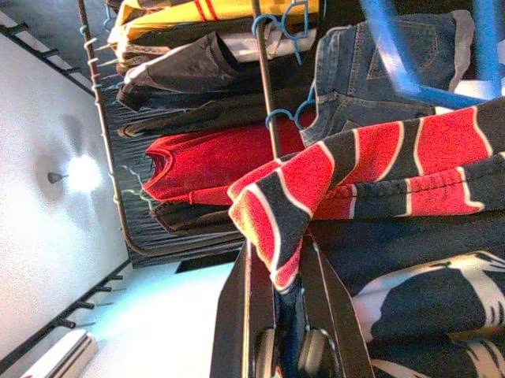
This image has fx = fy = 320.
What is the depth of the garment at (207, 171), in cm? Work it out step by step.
True size ≈ 18.6 cm
Opposite edges: (202, 132), (212, 204)
Size in pixels = √((212 − 202)² + (204 − 132)²) = 73 px
Depth = focal length × true size ÷ size in pixels = 320 × 18.6 ÷ 73 = 81.5 cm
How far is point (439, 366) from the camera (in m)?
0.10
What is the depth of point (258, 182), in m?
0.08
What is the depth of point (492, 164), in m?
0.11
